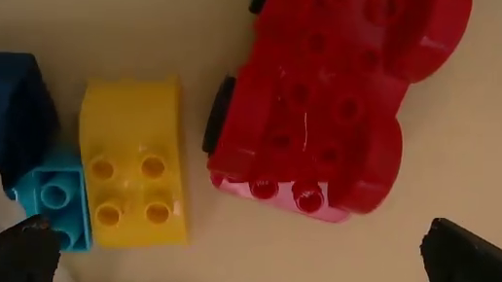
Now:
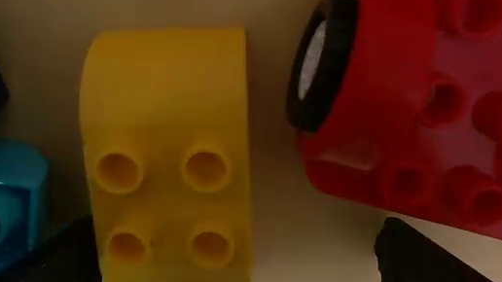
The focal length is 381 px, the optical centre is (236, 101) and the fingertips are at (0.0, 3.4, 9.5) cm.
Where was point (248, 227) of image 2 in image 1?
[181, 203]
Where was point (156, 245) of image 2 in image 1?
[126, 214]
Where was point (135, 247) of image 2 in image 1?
[114, 215]
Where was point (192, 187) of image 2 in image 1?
[146, 178]
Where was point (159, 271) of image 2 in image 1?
[128, 231]
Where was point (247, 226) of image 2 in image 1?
[180, 202]
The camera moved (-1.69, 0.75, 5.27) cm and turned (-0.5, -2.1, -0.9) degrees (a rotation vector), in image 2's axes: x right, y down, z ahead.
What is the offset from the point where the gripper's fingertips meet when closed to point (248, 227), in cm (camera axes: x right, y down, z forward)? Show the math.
Same point in image 1: (181, 203)
Lens distortion: small
With the camera's turn undone = (181, 203) rotated by (0.5, 2.1, 0.9) degrees = (194, 198)
Disparity in x = 194 - 248 = -54 px
Pixels from centre = 194 - 236 = -42 px
Depth = (focal length * move right - pixels from centre * move ahead) / disparity = (381 * (-1.69) - (-42) * 5.27) / (-54) = (-643.89 - (-221.34)) / (-54) = -422.55 / (-54) = 7.8 cm
Right of the camera = (x - centre x) * depth / focal length = (248 - 236) * 7.8 / 381 = 0.2 cm
Down from the camera = (y - centre y) * depth / focal length = (227 - 101) * 7.8 / 381 = 2.6 cm
Offset = (right, down, depth) - fingertips = (0.2, 2.6, 7.8) - (0.0, 3.4, 9.5) = (0.2, -0.8, -1.7) cm
Would the fingertips close on that exact spot? maybe
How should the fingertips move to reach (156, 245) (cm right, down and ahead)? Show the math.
Same point in image 1: (126, 214)
Lens distortion: small
With the camera's turn undone = (126, 214) rotated by (0.5, 2.1, 0.9) degrees = (140, 208)
Disparity in y = 208 - 245 = -37 px
Pixels from centre = 208 - 101 = 107 px
Depth = (focal length * move down - pixels from centre * move ahead) / disparity = (381 * 0.75 - 107 * 5.27) / (-37) = (285.75 - 563.89) / (-37) = -278.14 / (-37) = 7.5 cm
Right of the camera = (x - centre x) * depth / focal length = (156 - 236) * 7.5 / 381 = -1.6 cm
Down from the camera = (y - centre y) * depth / focal length = (245 - 101) * 7.5 / 381 = 2.8 cm
Offset = (right, down, depth) - fingertips = (-1.6, 2.8, 7.5) - (0.0, 3.4, 9.5) = (-1.6, -0.6, -2.0) cm
Would the fingertips close on that exact spot? maybe
